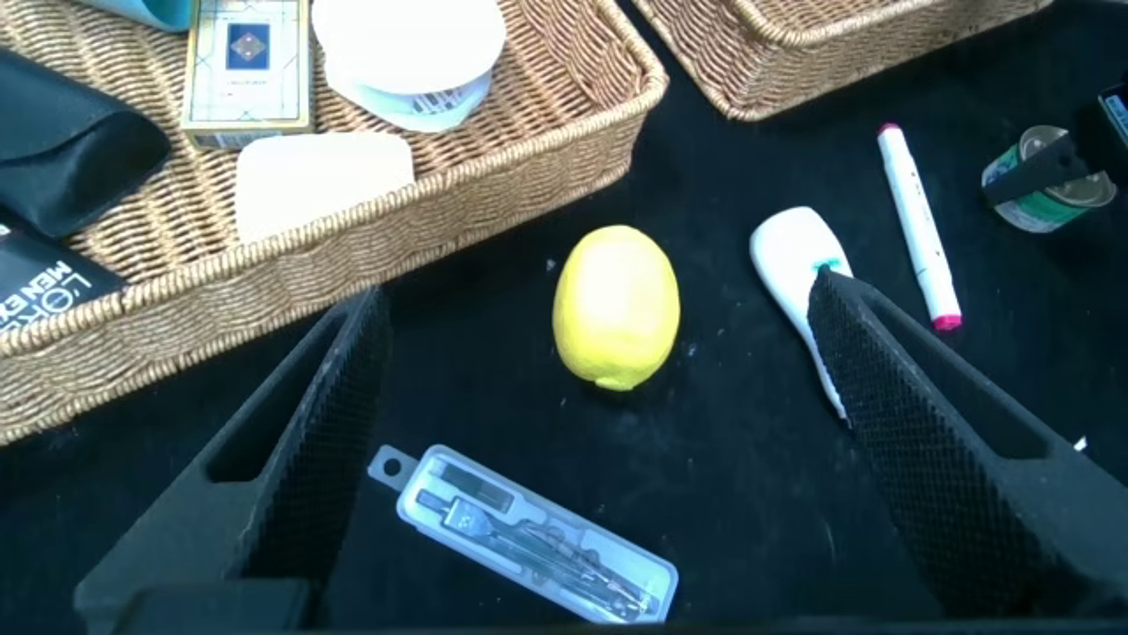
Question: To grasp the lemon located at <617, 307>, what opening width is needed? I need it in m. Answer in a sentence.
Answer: The physical width of the lemon located at <617, 307> comes out to 0.057 m.

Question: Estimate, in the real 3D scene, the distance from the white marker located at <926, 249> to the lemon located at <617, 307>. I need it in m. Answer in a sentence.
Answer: distance from the white marker located at <926, 249> to the lemon located at <617, 307> is roughly 0.233 m

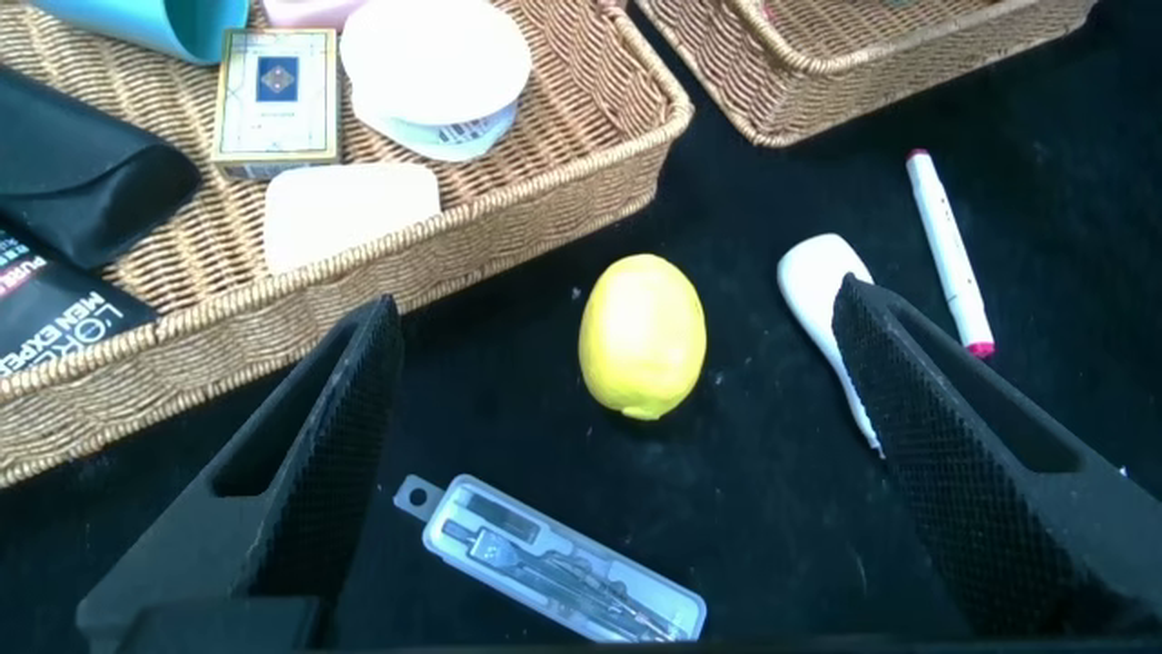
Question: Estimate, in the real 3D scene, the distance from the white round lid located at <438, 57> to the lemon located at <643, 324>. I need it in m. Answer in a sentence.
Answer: distance from the white round lid located at <438, 57> to the lemon located at <643, 324> is roughly 0.196 m

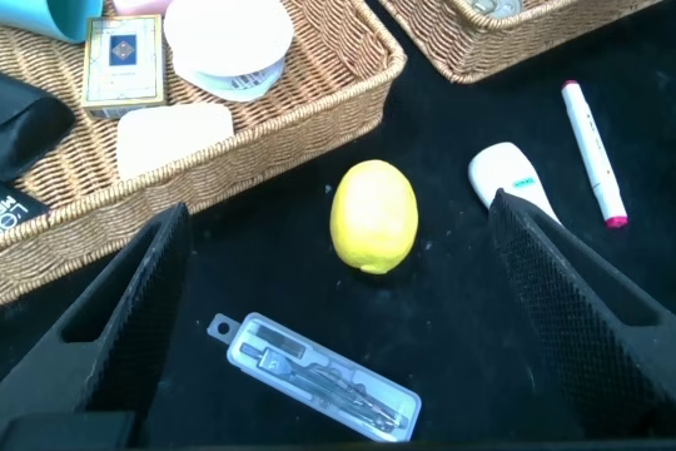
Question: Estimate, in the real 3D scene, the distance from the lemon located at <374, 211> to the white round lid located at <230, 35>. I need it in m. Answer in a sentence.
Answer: distance from the lemon located at <374, 211> to the white round lid located at <230, 35> is roughly 0.193 m

